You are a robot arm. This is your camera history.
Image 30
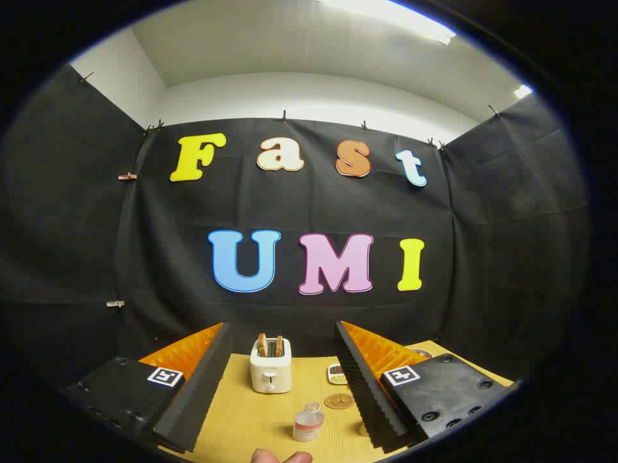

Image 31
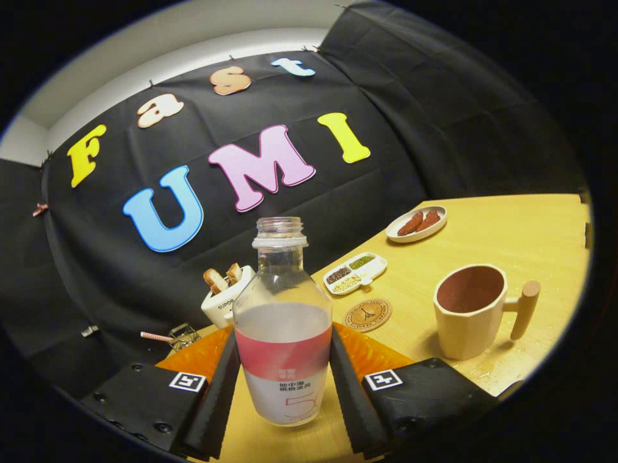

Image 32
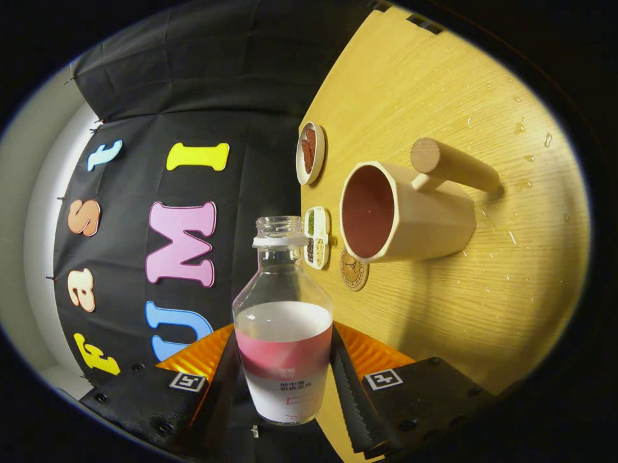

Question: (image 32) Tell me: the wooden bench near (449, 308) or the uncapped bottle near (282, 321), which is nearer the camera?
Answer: The uncapped bottle

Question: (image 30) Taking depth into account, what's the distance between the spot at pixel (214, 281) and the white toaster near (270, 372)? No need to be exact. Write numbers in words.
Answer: Fifty-one centimetres

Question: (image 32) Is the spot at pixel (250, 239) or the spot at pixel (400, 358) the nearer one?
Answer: The spot at pixel (400, 358)

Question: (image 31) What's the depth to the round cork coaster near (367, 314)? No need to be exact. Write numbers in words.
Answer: Thirty-three centimetres

